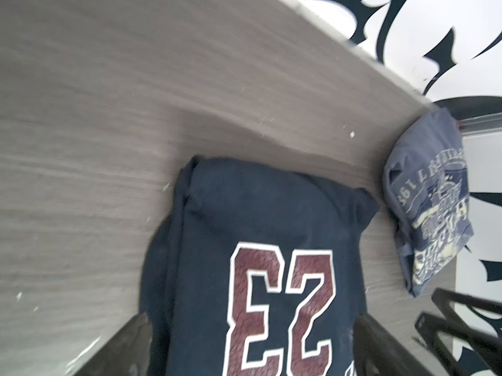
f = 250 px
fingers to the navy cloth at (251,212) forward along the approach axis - 12.8 centimetres
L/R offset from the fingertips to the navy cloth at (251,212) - right by 0.9 centimetres
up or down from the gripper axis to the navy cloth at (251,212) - down
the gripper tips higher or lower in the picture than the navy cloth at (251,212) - lower
